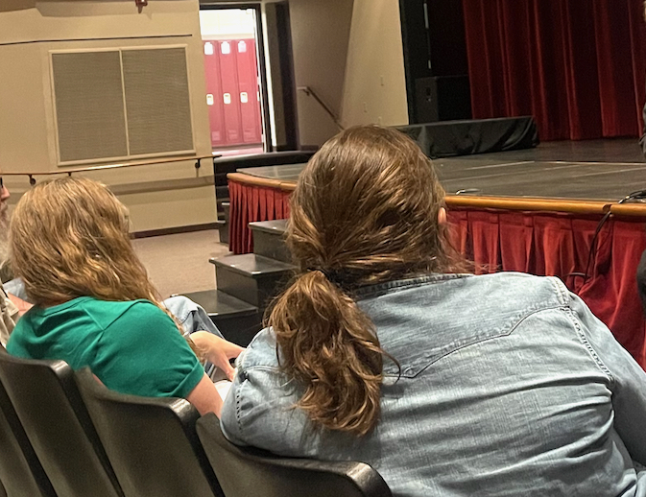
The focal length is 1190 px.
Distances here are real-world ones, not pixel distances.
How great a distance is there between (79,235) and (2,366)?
13.1 inches

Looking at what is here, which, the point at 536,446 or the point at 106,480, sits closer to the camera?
the point at 536,446

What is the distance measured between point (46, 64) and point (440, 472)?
9.47 meters

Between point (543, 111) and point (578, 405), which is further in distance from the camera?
point (543, 111)

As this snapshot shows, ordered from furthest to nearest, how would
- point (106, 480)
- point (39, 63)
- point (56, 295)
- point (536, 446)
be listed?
point (39, 63), point (56, 295), point (106, 480), point (536, 446)

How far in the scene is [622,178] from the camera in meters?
5.55

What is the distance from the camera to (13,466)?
7.61 feet

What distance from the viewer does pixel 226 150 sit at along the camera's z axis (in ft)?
41.8

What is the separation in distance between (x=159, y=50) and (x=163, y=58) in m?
0.07

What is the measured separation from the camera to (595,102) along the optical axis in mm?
10155

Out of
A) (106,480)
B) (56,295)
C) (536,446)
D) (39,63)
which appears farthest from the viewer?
(39,63)

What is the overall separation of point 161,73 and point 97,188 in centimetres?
860

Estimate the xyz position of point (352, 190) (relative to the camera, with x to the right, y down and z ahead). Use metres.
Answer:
(0.03, -0.06, 1.28)

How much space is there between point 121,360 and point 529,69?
8.98 metres

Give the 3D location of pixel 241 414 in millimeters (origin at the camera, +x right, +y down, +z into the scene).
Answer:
(-88, 179, 1291)

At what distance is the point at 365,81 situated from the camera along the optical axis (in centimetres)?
1155

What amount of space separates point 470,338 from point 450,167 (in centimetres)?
685

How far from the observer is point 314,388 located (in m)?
1.22

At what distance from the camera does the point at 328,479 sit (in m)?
1.07

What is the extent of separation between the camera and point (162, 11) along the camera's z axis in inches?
421

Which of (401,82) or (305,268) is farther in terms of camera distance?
(401,82)

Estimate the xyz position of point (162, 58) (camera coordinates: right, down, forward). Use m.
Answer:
(-1.38, -1.65, 10.70)

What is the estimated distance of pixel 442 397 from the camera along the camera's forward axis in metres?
1.18
